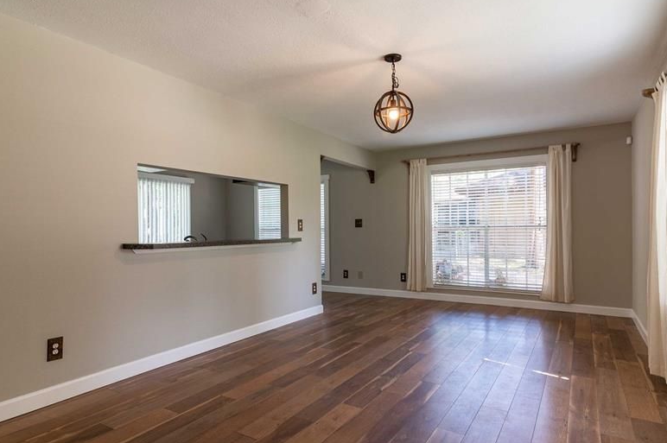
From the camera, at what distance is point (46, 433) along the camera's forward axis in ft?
7.26

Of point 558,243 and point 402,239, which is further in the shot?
point 402,239

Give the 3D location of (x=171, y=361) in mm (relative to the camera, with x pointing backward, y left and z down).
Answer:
(-3350, 1354, 1175)

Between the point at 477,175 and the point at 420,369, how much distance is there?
3.63m

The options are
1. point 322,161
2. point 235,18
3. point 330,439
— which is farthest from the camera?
point 322,161

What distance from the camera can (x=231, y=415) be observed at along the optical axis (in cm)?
238

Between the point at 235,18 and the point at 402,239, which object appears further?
the point at 402,239

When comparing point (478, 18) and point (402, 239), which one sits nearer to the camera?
point (478, 18)

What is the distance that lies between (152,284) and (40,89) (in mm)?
1560

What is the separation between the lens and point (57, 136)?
269 centimetres

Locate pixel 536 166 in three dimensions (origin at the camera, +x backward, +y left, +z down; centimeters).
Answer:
(-545, -280, -76)

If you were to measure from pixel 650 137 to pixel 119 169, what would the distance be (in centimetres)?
450

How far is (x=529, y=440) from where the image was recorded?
204 cm

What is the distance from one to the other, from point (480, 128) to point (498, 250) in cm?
178

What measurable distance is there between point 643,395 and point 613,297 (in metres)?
2.82

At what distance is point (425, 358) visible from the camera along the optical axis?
3359mm

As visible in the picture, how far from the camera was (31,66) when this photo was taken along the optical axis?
2574 mm

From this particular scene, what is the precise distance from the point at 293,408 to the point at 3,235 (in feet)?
6.67

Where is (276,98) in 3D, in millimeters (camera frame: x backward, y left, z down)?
(-3954, 561, -1214)

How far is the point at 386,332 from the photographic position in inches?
167

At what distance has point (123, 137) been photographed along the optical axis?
3.06 m

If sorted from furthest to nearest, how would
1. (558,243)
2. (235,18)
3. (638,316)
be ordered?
1. (558,243)
2. (638,316)
3. (235,18)

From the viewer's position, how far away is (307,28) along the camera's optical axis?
8.47 ft
